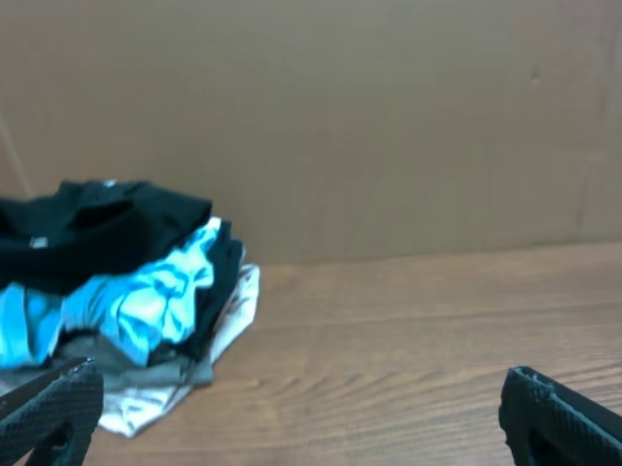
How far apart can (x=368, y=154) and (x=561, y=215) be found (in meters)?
0.31

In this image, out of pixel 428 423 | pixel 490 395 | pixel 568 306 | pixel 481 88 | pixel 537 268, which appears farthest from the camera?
pixel 537 268

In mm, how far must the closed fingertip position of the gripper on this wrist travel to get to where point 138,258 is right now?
321

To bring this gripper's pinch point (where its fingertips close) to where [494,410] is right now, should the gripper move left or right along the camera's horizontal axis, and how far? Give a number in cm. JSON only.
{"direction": "right", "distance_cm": 16.3}

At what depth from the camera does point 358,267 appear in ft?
2.07

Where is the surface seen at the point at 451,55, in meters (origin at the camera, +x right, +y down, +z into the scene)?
(0.177, -0.224, 0.530)

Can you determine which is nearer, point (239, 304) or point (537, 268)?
point (239, 304)

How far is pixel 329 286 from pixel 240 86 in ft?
0.96

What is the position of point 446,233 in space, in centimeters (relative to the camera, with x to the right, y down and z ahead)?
(20.4, 0.1, 63.8)

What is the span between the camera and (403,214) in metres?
0.62

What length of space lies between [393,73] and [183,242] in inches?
13.20

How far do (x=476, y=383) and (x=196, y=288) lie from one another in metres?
0.28

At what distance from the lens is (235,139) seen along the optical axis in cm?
57.3

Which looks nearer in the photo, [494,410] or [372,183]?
[494,410]

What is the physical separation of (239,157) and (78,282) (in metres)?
0.29

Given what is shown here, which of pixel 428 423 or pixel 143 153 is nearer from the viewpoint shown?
pixel 428 423

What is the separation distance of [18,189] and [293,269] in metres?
0.42

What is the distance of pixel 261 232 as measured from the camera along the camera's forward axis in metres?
0.64

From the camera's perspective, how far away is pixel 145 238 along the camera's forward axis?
0.38 metres

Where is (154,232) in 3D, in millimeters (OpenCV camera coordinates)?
(-148, -1, 395)

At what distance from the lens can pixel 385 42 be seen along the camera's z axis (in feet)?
1.71

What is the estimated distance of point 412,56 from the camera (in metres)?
0.53

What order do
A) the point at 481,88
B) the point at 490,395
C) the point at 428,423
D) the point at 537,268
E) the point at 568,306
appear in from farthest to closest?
1. the point at 537,268
2. the point at 481,88
3. the point at 568,306
4. the point at 490,395
5. the point at 428,423

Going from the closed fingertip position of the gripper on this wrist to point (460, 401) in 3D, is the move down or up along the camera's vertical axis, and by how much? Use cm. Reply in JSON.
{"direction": "down", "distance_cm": 11.9}

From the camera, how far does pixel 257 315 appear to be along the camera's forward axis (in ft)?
1.76

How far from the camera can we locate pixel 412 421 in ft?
1.20

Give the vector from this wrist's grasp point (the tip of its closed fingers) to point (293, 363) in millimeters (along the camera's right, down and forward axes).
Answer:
(-16, 105, 353)
